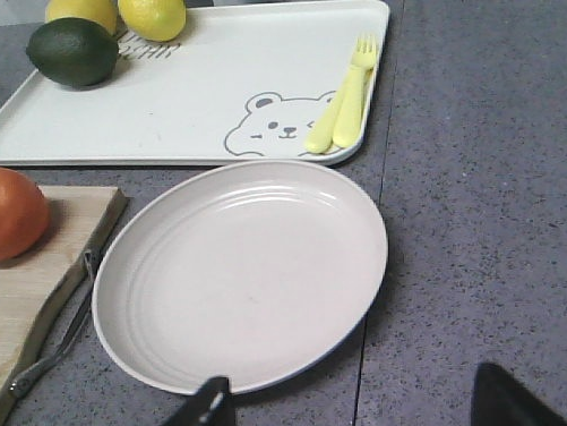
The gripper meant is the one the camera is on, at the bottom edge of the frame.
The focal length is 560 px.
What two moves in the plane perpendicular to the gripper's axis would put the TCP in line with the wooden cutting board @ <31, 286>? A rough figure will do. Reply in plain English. The alignment correction needed for the wooden cutting board @ <31, 286> in the gripper frame is 23 cm left and 9 cm down.
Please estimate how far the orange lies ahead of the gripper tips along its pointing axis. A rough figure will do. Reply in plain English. In the pointing direction, the distance still to close between the jaws and the orange is 29 cm.
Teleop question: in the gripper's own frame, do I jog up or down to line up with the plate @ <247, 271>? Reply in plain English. In the gripper's frame, the vertical direction toward the plate @ <247, 271> is down.
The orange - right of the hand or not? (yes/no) No.
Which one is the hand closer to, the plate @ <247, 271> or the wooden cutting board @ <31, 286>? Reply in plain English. Out of the plate @ <247, 271> and the wooden cutting board, the TCP is closer to the plate.
